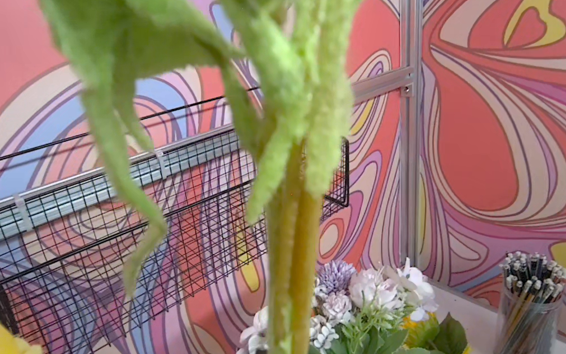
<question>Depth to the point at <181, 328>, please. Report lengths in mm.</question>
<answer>It's about 570mm away.</answer>
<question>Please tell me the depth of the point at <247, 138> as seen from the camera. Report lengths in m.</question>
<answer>0.076m, roughly.</answer>
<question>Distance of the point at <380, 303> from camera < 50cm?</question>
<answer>Yes</answer>
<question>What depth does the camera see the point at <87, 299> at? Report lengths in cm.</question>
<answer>It's 47.1cm away.</answer>
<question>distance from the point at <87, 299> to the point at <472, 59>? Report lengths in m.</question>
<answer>The distance is about 0.745m.</answer>
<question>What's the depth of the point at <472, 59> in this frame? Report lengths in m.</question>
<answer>Depth: 0.718m.</answer>
